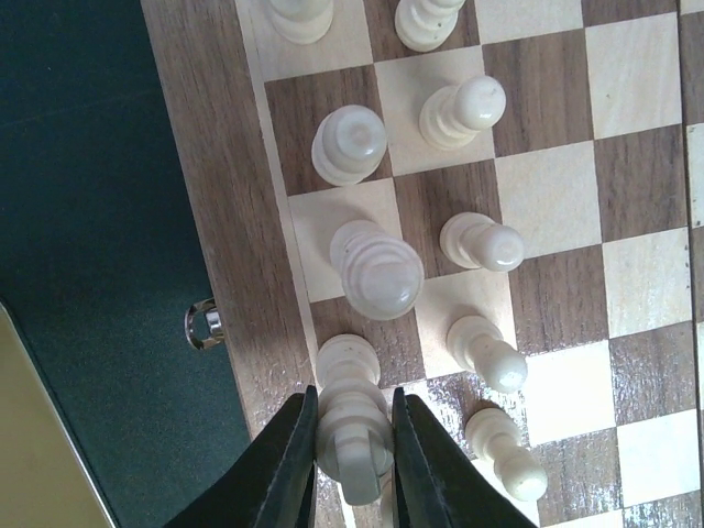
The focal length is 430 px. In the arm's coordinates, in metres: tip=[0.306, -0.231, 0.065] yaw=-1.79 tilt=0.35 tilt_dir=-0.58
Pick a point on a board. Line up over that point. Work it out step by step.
Board: at (649, 165)
Where the gripper would land: (355, 416)
Gap right in the image ≈ 0.090 m
Gap up in the image ≈ 0.059 m
Image right, in the arm's axes = (cos(yaw), sin(yaw)) = (cos(-1.79), sin(-1.79)) = (-0.217, -0.976)
Image up, in the arm's axes = (-sin(yaw), cos(yaw)) = (0.976, -0.217)
Move = gap right · image right + gap up · image up = 0.090 · (-0.217, -0.976) + 0.059 · (0.976, -0.217) = (0.038, -0.101) m
Target = tip + move = (0.306, -0.231) + (0.038, -0.101) = (0.344, -0.332) m
Distance to move = √(0.038² + (-0.101)²) = 0.108 m
Lined up already (within 0.02 m)? 0.108 ≥ 0.02, so no
